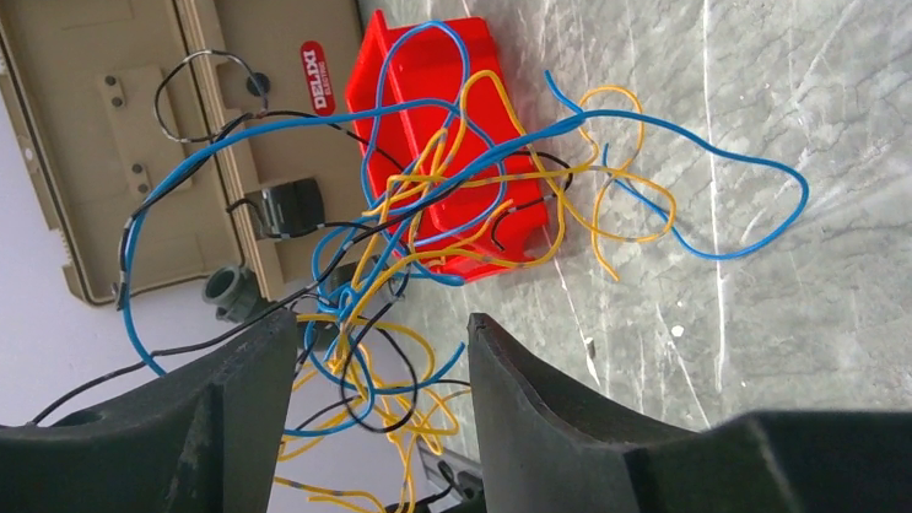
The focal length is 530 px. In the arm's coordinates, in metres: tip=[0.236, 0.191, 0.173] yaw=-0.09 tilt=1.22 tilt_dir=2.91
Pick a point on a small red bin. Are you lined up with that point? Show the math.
Small red bin: at (425, 69)
Where the gripper would land if lowered straight down: (806, 200)
Offset right in the picture ~ -0.203 m
Offset up in the picture ~ -0.023 m (measured parallel to the ground, though from here the point appears above the landing spot)
Picture right, in the arm's axes = (cos(yaw), sin(yaw)) = (cos(-0.09), sin(-0.09)) = (0.996, -0.090)
Picture up, in the arm's axes = (-sin(yaw), cos(yaw)) = (0.090, 0.996)
Move = offset right * picture right + offset up * picture up = -0.203 * (0.996, -0.090) + (-0.023) * (0.090, 0.996) = (-0.204, -0.005) m
Target = tip + move = (0.236, 0.191) + (-0.204, -0.005) = (0.032, 0.186) m
Distance to move = sqrt((-0.204)**2 + (-0.005)**2) = 0.204 m
Lined up (within 0.02 m)? 0.204 >= 0.02, so no
